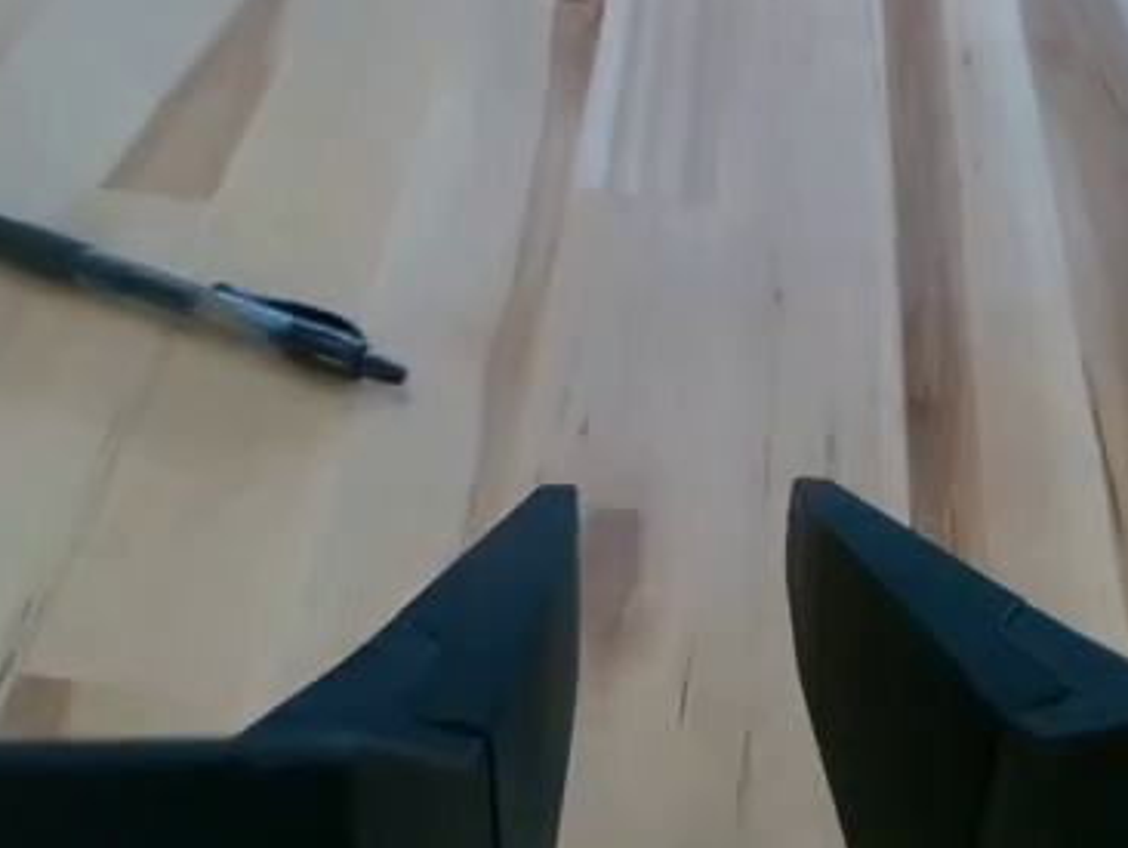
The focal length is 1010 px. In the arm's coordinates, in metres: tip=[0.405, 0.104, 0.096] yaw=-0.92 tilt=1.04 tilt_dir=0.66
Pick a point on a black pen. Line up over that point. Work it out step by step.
Black pen: pixel (164, 285)
Where the gripper would land: (644, 784)
Error right in the image ≈ -0.114 m
Error up in the image ≈ 0.112 m
Image right, in the arm's axes = (cos(yaw), sin(yaw)) = (cos(-0.92), sin(-0.92)) = (0.606, -0.796)
Image up, in the arm's axes = (-sin(yaw), cos(yaw)) = (0.796, 0.606)
Move = error right × image right + error up × image up = -0.114 × (0.606, -0.796) + 0.112 × (0.796, 0.606) = (0.020, 0.159) m
Goal = tip + move = (0.405, 0.104) + (0.020, 0.159) = (0.425, 0.263) m
Distance to move = √(0.020² + 0.159²) = 0.160 m
Already lined up (within 0.02 m)? 0.160 ≥ 0.02, so no
